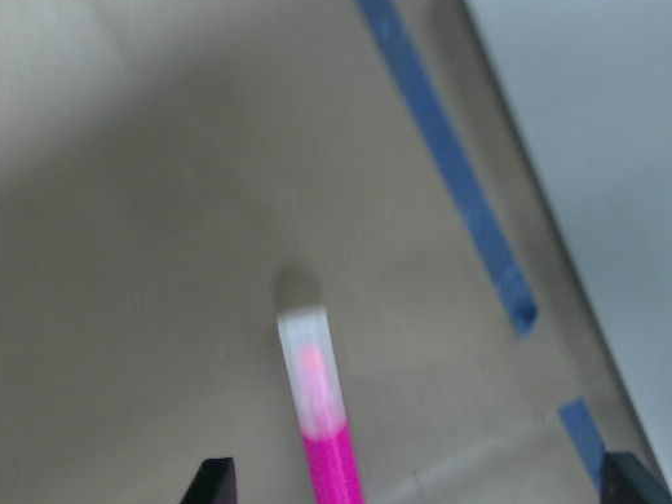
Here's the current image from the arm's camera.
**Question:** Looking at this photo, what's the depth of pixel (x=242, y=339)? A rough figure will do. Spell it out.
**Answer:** twenty-one centimetres

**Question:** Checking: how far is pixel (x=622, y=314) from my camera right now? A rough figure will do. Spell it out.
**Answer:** twenty centimetres

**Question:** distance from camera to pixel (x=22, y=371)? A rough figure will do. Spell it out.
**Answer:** twenty-one centimetres

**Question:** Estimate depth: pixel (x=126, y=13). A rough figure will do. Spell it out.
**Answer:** nineteen centimetres

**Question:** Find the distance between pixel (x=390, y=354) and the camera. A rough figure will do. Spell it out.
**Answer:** twenty-one centimetres

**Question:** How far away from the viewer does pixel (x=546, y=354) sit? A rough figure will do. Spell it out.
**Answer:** twenty-one centimetres

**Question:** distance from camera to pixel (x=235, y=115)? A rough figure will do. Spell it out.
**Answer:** nineteen centimetres

